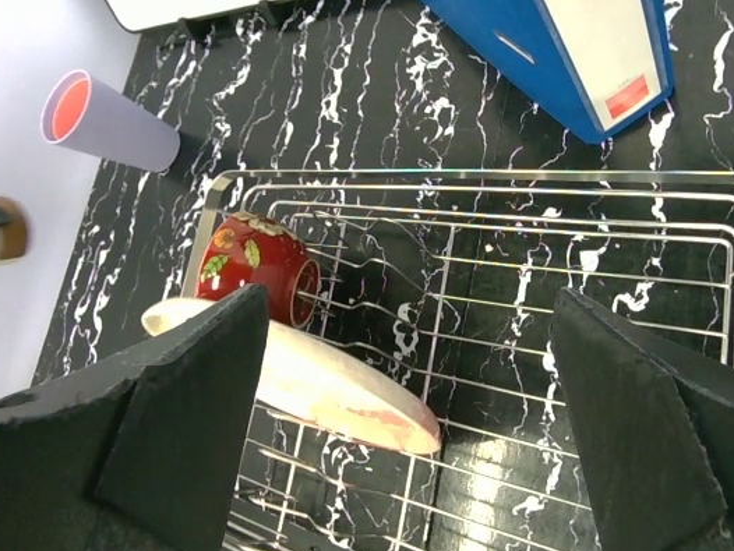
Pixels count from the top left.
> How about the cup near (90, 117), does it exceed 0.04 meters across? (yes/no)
yes
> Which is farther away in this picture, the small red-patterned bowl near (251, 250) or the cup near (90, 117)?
the cup
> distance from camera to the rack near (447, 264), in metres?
0.456 meters
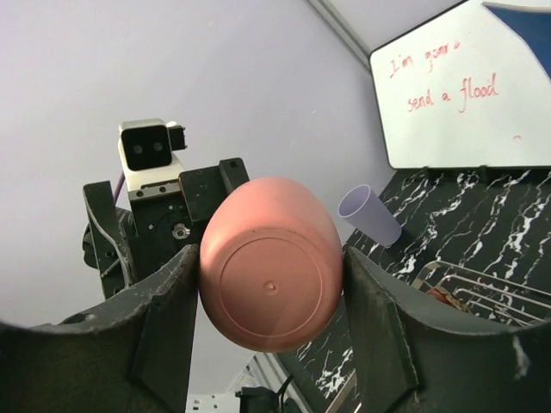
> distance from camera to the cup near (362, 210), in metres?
0.672 meters
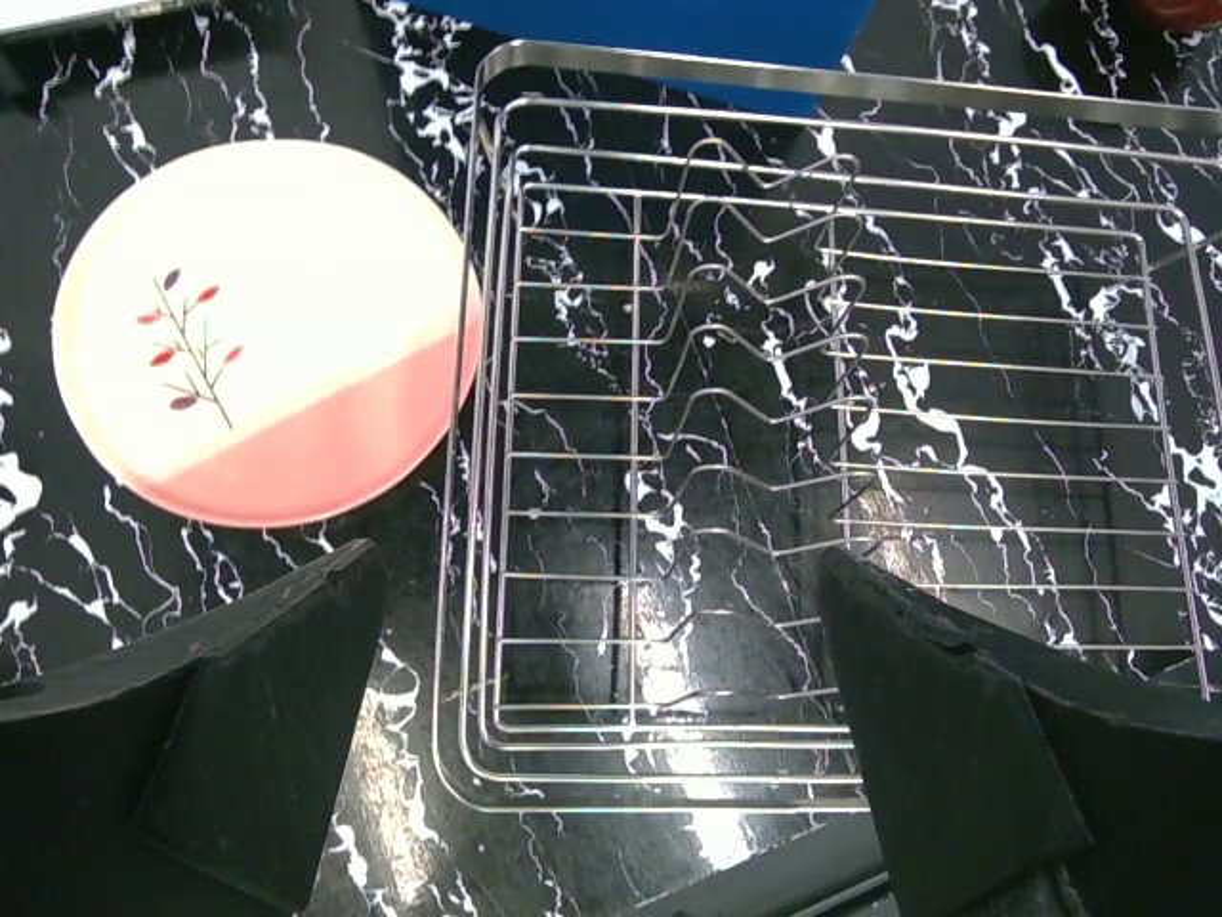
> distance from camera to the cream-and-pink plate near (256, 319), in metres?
0.383 meters
